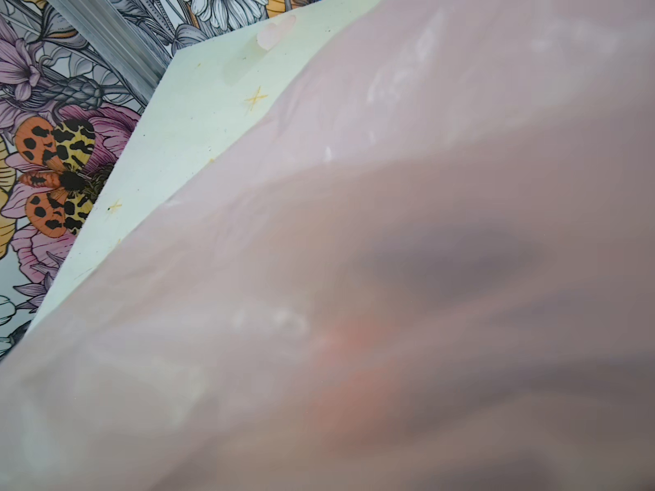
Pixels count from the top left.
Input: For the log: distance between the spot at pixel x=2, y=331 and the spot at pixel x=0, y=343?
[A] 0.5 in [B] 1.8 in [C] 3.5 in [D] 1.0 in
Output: [A]
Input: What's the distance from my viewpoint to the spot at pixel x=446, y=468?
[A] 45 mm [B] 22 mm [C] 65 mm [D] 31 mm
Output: [C]
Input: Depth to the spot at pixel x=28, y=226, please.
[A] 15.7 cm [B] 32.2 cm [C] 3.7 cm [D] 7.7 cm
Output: [B]
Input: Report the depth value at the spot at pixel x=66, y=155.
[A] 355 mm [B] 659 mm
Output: [A]
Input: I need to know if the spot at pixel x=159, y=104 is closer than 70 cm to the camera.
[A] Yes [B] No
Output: [A]
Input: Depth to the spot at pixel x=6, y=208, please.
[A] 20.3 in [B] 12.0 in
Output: [B]
